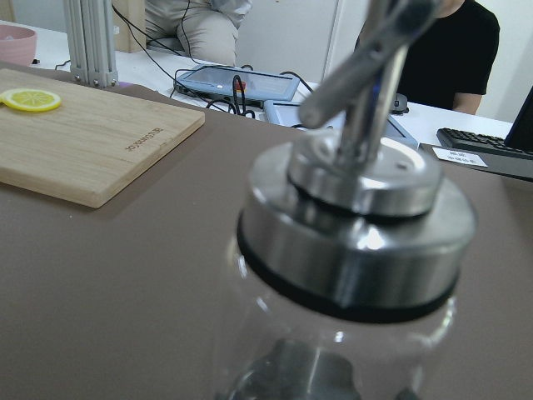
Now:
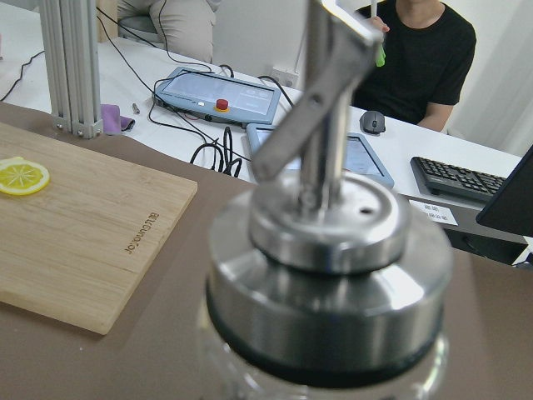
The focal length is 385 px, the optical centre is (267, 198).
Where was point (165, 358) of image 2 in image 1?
[156, 228]
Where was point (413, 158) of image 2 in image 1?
[439, 129]
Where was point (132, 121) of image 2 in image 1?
hidden
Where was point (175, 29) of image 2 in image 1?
[200, 40]
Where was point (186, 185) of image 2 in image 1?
[193, 113]
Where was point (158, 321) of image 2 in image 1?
[153, 203]
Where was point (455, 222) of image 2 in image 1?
[485, 165]
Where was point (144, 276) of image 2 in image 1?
[143, 173]
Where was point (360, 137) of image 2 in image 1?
hidden
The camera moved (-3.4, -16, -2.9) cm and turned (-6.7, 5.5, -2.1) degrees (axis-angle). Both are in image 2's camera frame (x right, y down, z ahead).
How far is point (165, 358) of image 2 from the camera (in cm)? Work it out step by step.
In image 1: (156, 228)
Lens distortion: small
Corrected for the turn = (156, 228) rotated by (6.7, -5.5, 2.1) degrees = (115, 178)
Disparity in y = 178 − 358 = -180 px
Pixels from centre = 178 − 198 = -20 px
Depth = (focal length × move down − pixels from centre × move ahead) ÷ disparity = (385 × (-16) − (-20) × (-2.9)) ÷ (-180) = (-6160 − 58) ÷ (-180) = -6218 ÷ (-180) = 34.5 cm
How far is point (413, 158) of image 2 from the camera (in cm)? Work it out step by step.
In image 1: (439, 129)
Lens distortion: small
Corrected for the turn = (439, 129) rotated by (6.7, -5.5, 2.1) degrees = (403, 91)
Disparity in y = 91 − 158 = -67 px
Pixels from centre = 91 − 198 = -107 px
Depth = (focal length × move down − pixels from centre × move ahead) ÷ disparity = (385 × (-16) − (-107) × (-2.9)) ÷ (-67) = (-6160 − 310.3) ÷ (-67) = -6470.3 ÷ (-67) = 96.6 cm
